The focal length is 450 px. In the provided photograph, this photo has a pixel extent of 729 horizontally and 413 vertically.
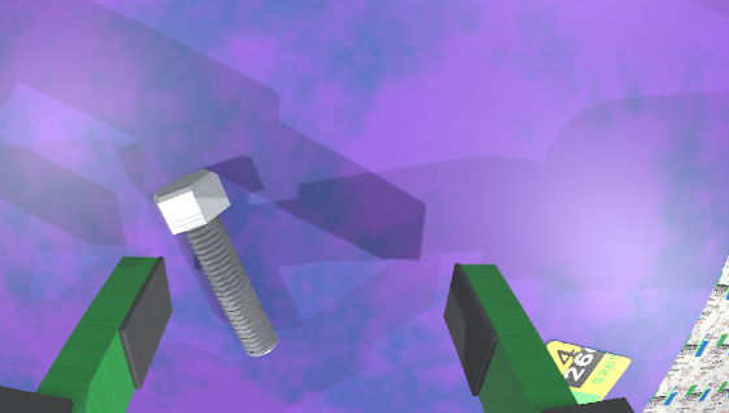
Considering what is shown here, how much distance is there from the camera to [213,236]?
12.4cm

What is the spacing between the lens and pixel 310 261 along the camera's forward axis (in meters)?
0.14

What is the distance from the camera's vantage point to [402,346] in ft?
0.53

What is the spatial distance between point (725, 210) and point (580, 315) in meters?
0.08

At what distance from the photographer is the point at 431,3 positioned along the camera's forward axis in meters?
0.12

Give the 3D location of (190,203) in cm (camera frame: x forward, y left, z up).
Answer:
(11.4, 4.6, 0.1)

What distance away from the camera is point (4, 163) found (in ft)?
0.40

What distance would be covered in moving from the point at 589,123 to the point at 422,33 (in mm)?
62

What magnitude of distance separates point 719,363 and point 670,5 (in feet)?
6.70

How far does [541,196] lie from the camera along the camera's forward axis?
14.3cm

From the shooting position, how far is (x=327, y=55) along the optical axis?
12.1 cm

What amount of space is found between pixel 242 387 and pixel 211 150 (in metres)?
0.10

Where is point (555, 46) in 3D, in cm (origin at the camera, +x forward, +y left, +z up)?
(12.5, -5.9, 4.9)

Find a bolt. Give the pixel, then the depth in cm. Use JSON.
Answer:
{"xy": [216, 253], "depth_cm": 12.5}

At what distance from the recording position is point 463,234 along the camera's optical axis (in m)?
0.14
